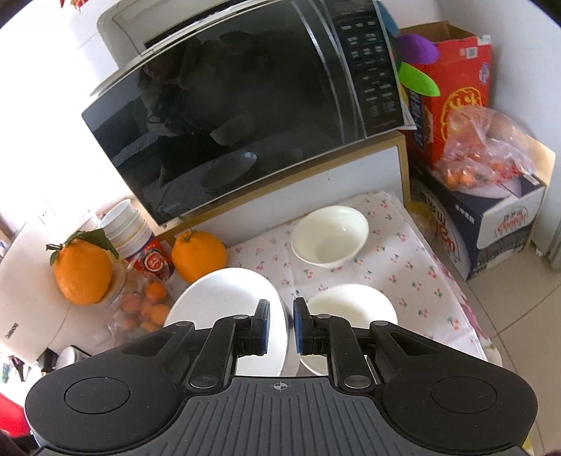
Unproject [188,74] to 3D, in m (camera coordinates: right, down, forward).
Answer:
(-0.116, -0.210, 0.264)

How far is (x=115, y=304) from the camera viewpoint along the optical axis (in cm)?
33.5

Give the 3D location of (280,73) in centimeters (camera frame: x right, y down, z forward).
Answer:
(0.0, -21.5, 28.5)

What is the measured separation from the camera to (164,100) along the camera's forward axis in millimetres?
281

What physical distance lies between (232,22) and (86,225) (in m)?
0.38

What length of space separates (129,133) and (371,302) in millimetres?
384

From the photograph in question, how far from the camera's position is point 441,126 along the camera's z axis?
1.531ft

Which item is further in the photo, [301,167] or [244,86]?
[301,167]

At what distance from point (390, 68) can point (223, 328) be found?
1.246ft

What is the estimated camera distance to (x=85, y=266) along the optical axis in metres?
0.29

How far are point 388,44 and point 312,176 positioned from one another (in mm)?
259

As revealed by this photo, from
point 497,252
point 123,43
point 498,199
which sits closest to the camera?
point 123,43

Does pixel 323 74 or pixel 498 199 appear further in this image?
pixel 498 199

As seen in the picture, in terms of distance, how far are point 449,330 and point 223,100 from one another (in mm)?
394

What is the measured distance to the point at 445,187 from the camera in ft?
1.65

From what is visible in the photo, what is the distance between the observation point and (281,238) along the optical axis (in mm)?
459

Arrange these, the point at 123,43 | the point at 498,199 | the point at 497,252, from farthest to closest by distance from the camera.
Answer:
the point at 497,252 → the point at 498,199 → the point at 123,43

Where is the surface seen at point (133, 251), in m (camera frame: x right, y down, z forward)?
(-0.254, 0.016, 0.403)

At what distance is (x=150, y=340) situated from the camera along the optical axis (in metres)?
0.07

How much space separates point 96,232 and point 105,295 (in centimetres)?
9.5

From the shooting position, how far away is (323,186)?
458 mm

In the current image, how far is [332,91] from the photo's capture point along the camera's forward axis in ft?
1.01
